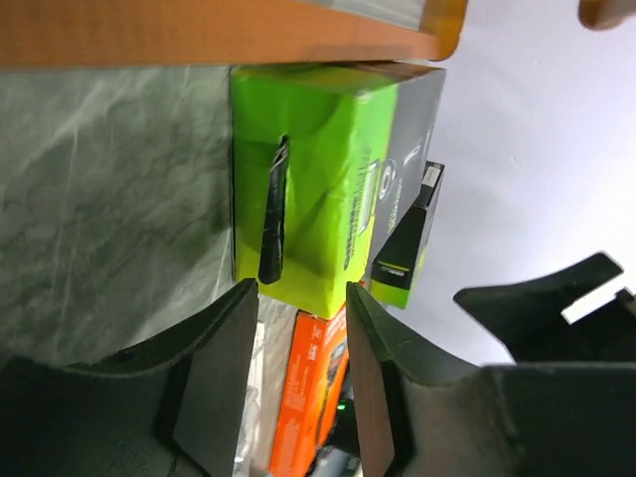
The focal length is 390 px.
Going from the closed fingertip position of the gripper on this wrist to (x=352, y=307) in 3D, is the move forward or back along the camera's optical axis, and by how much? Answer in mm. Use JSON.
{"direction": "back", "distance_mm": 30}

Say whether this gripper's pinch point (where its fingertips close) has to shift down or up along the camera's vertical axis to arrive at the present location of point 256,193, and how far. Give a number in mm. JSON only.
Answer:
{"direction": "up", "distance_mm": 37}

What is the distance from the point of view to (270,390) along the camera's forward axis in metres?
0.286

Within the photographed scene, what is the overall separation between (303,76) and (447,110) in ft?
1.545

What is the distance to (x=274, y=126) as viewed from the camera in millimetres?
142

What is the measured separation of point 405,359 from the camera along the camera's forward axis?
0.075 meters

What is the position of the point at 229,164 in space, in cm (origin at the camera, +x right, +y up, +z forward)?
(-3.6, 3.2, 16.1)

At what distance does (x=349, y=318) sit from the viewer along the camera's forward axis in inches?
4.98

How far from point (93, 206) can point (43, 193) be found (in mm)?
15

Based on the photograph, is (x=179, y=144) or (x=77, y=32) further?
(x=179, y=144)

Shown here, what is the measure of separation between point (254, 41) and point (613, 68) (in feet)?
1.744

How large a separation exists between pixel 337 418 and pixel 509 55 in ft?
1.667

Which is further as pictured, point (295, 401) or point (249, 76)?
point (295, 401)

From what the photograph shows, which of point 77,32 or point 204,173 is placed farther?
point 204,173

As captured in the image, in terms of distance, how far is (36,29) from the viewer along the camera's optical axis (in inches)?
2.42

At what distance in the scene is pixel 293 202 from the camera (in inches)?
5.96

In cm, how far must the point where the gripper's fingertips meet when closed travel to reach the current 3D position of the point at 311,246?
1.7

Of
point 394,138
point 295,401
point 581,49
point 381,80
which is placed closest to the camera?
point 381,80

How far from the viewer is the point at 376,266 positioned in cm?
51.1

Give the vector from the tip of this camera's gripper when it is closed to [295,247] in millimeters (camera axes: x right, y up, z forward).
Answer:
(-3, 15, 11)

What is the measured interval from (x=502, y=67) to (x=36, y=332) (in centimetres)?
57.3

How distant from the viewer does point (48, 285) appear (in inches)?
4.01

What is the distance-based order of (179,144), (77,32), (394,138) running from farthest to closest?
(394,138) > (179,144) > (77,32)

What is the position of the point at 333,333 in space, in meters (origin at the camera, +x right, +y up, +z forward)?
(0.014, -0.075, 0.316)

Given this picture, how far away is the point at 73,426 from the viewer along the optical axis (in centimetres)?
4.3

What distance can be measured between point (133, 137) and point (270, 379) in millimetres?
212

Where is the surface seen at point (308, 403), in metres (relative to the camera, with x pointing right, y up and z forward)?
(-0.006, -0.129, 0.308)
